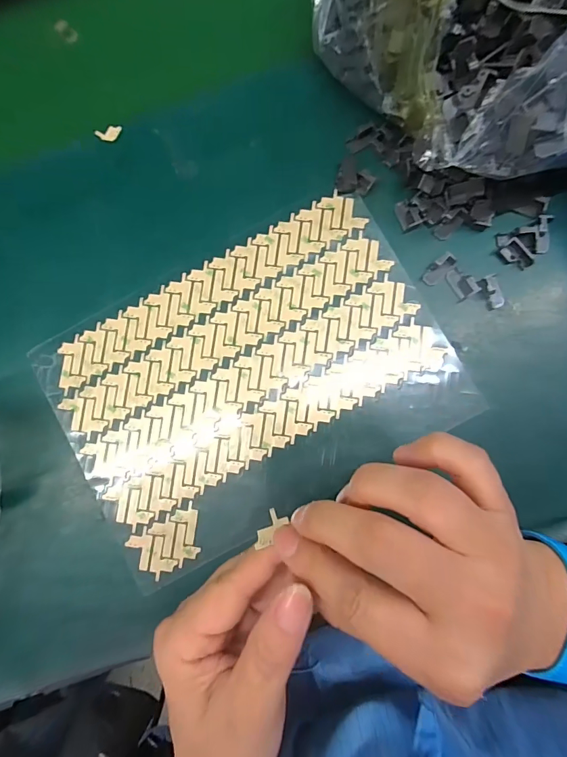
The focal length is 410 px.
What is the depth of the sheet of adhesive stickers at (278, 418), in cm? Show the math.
Opposite edges: (84, 476), (418, 294)
Physical span ≈ 24.8 cm
Span in pixels = √((418 − 84)² + (476 − 294)²) = 380 px
Distance from the camera = focal length × physical span / span in pixels = 410 × 24.8 / 380 = 26.8 cm
